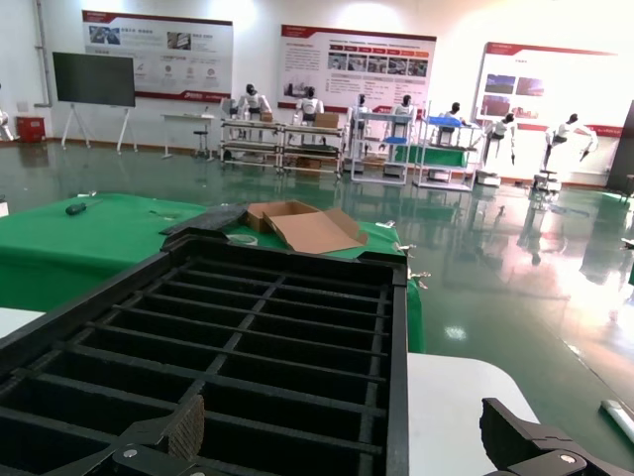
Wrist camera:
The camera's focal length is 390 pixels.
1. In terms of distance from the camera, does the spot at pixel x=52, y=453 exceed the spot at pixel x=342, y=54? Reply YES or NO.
NO.
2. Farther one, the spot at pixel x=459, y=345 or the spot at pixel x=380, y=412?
The spot at pixel x=459, y=345.
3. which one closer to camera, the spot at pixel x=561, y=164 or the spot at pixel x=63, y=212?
The spot at pixel x=63, y=212.
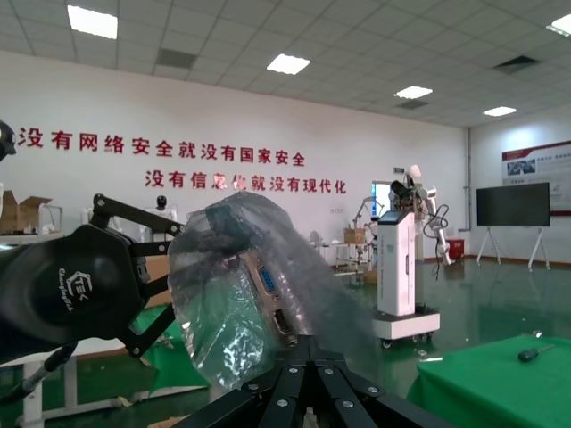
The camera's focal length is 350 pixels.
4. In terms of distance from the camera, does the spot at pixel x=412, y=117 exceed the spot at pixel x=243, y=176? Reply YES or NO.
YES.
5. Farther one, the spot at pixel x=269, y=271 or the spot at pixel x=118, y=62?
The spot at pixel x=118, y=62.
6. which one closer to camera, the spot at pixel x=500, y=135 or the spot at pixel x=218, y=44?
The spot at pixel x=218, y=44.
